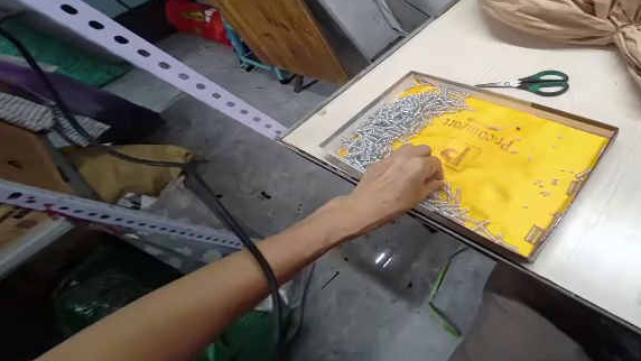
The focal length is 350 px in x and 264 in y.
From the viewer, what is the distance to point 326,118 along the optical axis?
0.60 metres

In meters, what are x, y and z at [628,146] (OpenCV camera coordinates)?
(0.337, -0.034, 0.320)

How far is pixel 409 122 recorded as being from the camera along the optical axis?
19.03 inches

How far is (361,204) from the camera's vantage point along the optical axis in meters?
0.34

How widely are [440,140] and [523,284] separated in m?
0.24

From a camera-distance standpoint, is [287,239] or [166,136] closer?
[287,239]

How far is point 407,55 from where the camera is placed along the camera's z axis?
584 millimetres

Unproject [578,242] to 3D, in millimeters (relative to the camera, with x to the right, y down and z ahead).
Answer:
(240, 88, 316)

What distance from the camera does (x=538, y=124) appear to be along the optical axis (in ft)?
1.25

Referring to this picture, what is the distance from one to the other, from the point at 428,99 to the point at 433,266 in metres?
0.82

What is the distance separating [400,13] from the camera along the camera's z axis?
50.46 inches

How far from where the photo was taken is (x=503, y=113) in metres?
0.41

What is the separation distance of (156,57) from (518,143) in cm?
43.6

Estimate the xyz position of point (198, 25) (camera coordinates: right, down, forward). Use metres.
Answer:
(-0.835, -1.380, 2.567)

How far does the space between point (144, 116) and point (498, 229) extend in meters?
2.20

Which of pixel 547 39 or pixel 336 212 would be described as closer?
pixel 336 212

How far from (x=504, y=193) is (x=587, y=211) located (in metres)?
0.09

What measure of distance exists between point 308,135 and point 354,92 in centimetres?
12.0

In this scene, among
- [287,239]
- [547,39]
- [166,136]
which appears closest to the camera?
[287,239]

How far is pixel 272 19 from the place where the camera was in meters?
1.23

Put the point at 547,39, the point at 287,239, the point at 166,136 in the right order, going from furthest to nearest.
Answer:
1. the point at 166,136
2. the point at 547,39
3. the point at 287,239

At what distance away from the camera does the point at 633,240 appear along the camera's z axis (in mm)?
290
